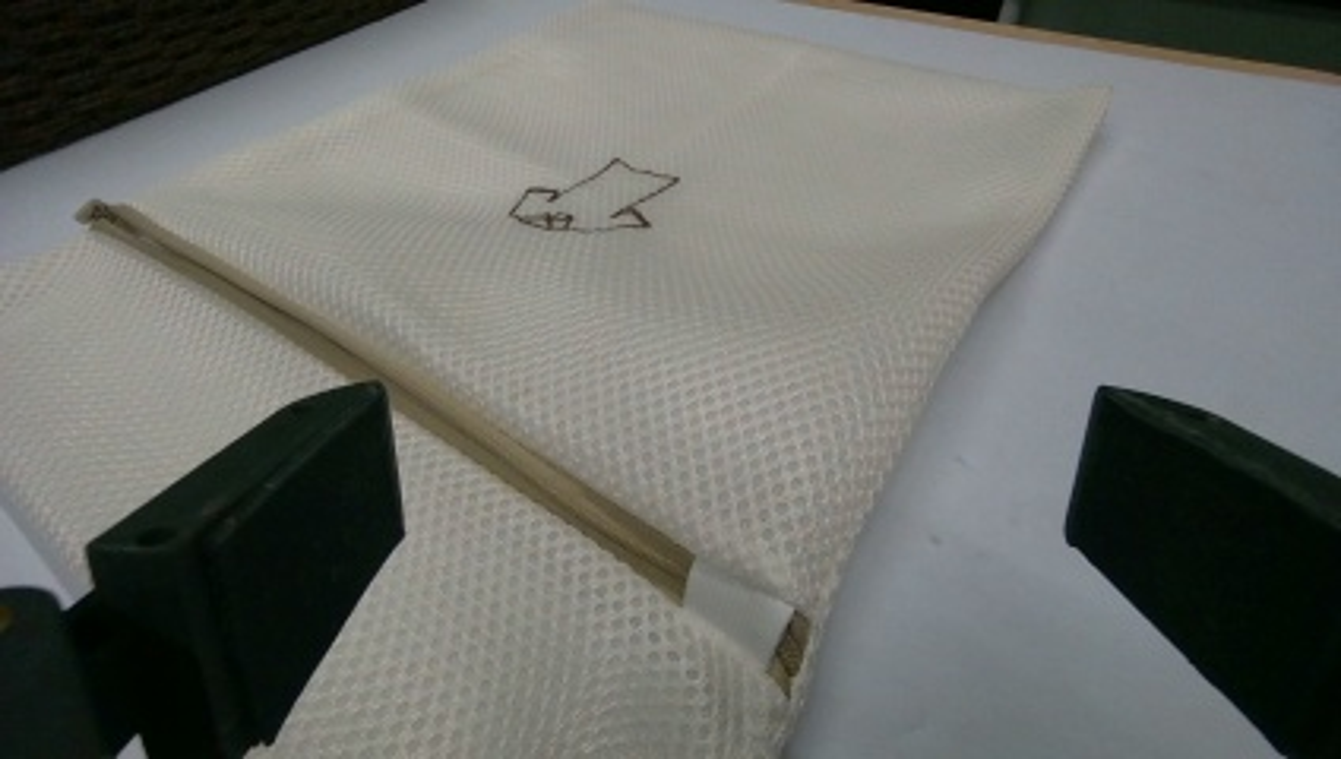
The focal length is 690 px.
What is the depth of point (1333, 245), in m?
0.247
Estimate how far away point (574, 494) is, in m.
0.162
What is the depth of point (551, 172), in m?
0.287
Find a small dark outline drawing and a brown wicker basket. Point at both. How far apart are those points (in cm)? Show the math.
Small dark outline drawing: pixel (555, 219), depth ≈ 26.1 cm
Brown wicker basket: pixel (105, 58), depth ≈ 32.6 cm
Difference in the image plane ≈ 24.4 cm
Depth difference = 32.6 − 26.1 = 6.5 cm
Straight-line distance = √(difference in the image plane² + depth difference²) = √(24.4² + 6.5²) = 25.3 cm
